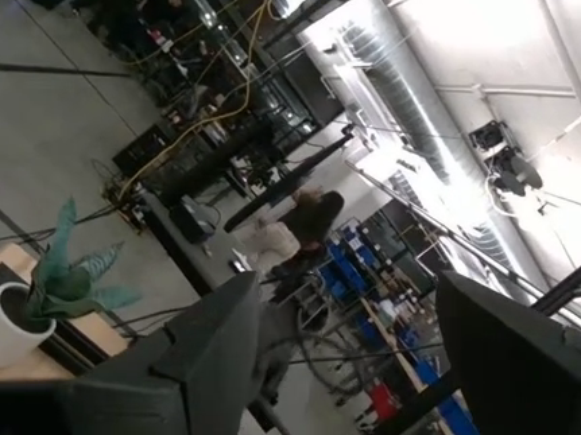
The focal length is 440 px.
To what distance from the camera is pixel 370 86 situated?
4933mm

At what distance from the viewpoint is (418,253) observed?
17.247 feet

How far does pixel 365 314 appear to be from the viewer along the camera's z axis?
5132 mm

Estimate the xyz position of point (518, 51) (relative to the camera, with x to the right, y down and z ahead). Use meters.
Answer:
(1.711, -1.245, 3.167)

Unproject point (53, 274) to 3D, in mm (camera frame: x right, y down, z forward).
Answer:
(-325, 78, 613)

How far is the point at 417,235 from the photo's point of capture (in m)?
5.284

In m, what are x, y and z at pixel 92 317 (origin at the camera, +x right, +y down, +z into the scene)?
(-0.389, 0.197, 0.876)

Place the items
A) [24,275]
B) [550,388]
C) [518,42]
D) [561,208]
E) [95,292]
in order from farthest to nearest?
1. [561,208]
2. [518,42]
3. [24,275]
4. [95,292]
5. [550,388]

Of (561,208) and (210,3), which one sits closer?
(561,208)

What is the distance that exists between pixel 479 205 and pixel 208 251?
415.6cm

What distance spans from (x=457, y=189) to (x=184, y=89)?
331.2cm

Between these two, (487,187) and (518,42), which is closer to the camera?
(518,42)

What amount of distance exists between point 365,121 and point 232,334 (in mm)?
5488

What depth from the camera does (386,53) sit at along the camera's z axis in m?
4.301

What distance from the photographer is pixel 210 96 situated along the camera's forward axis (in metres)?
4.923

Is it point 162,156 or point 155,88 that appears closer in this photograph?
point 162,156

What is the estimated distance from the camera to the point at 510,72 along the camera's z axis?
3384 mm

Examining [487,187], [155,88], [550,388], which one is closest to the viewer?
[550,388]

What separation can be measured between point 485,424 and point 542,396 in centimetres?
2.2

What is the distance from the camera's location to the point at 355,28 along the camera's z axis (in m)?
4.435

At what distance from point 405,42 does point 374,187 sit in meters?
1.742

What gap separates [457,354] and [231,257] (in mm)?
1416

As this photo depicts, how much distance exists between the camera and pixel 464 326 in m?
0.089
